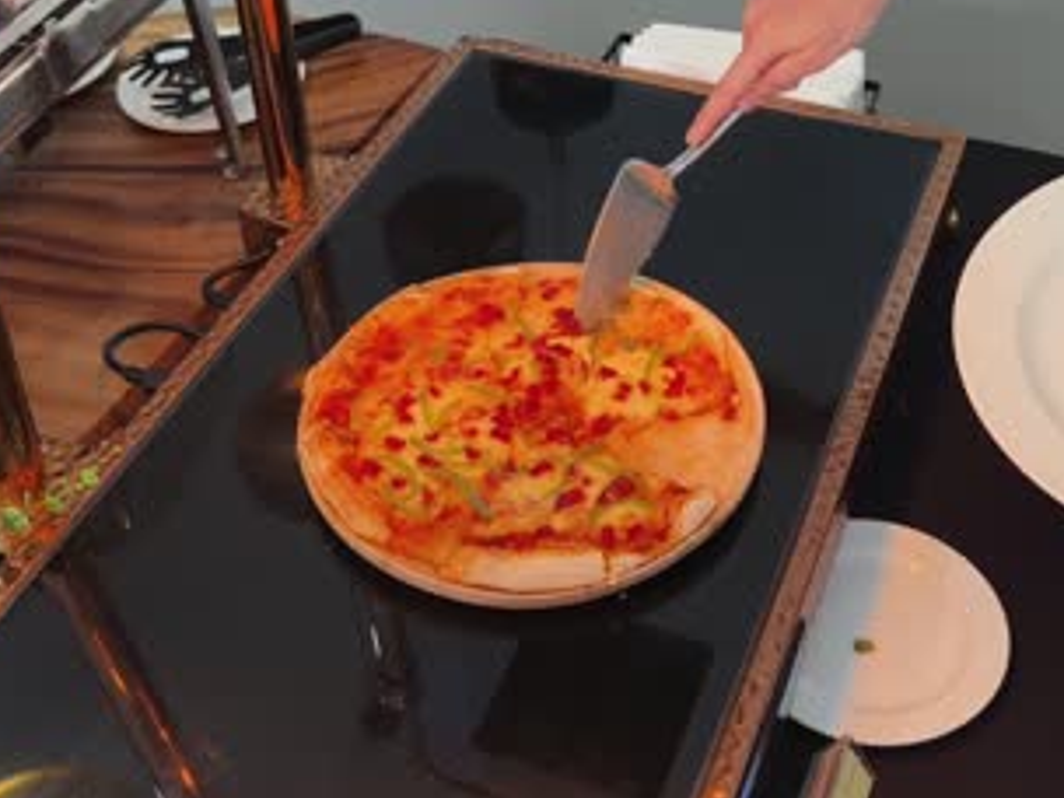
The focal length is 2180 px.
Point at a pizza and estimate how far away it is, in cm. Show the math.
Position in the image: (530, 435)
Opposite edges: (299, 442), (761, 425)
Apparent span = √((761 - 299)² + (442 - 425)²) = 462 px
True span ≈ 29.5 cm
Depth = focal length · true span / apparent span = 2180 · 29.5 / 462 = 139.2 cm
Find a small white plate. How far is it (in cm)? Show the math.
Position in the image: (897, 642)
Opposite edges: (838, 736), (950, 547)
Apparent span = √((950 - 838)² + (736 - 547)²) = 220 px
True span ≈ 15.0 cm
Depth = focal length · true span / apparent span = 2180 · 15.0 / 220 = 148.6 cm
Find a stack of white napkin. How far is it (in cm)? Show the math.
Position in the image: (722, 50)
Opposite edges: (628, 43), (862, 89)
Apparent span = √((862 - 628)² + (89 - 43)²) = 238 px
True span ≈ 20.3 cm
Depth = focal length · true span / apparent span = 2180 · 20.3 / 238 = 185.9 cm
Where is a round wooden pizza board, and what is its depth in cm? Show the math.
Position in the image: (610, 575)
Opposite edges: (358, 554), (764, 400)
Apparent span = √((764 - 358)² + (554 - 400)²) = 434 px
True span ≈ 26.0 cm
Depth = focal length · true span / apparent span = 2180 · 26.0 / 434 = 130.6 cm
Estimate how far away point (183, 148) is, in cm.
190.9
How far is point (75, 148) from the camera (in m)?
1.913
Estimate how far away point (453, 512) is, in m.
1.347
